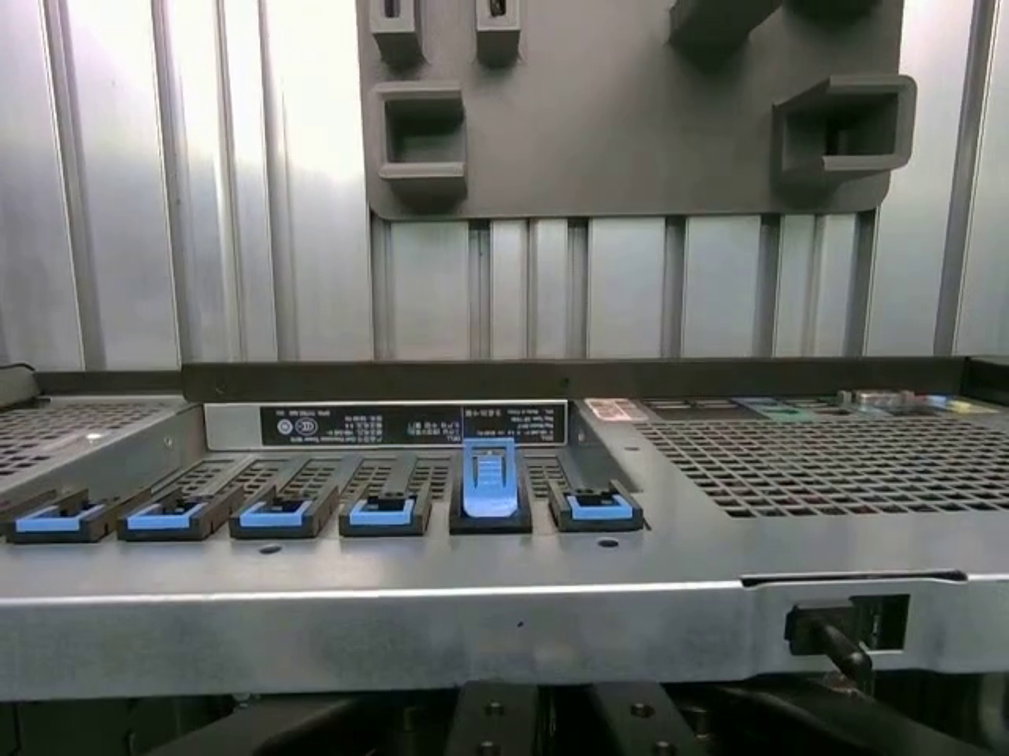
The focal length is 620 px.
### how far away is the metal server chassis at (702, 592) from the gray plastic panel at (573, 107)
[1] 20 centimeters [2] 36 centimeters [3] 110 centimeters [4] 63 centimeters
1

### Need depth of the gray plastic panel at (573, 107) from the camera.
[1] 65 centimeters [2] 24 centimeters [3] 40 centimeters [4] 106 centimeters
2

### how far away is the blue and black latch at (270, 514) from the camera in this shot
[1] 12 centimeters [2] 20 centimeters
1

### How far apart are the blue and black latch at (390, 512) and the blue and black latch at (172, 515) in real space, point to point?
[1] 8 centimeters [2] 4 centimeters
2

